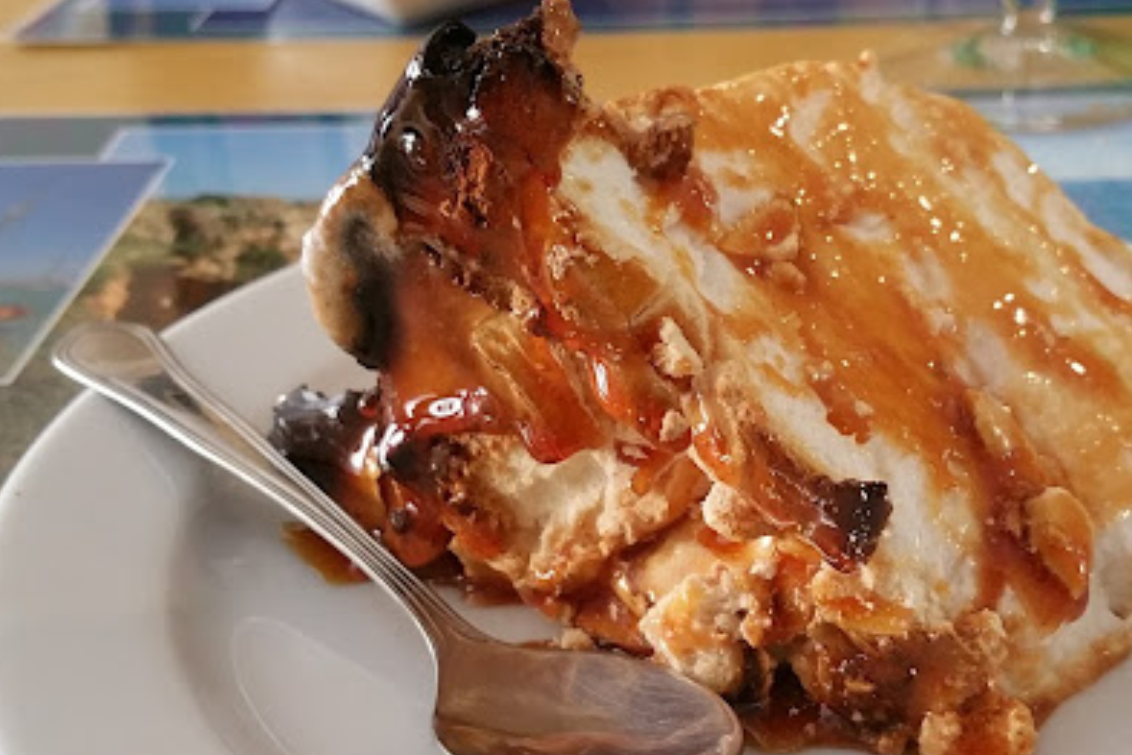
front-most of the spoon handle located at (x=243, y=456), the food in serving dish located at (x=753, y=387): The food in serving dish
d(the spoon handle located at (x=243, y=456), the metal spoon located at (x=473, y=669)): 5.5 cm
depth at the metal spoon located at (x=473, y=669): 31.3 cm
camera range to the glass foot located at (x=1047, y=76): 52.7 cm
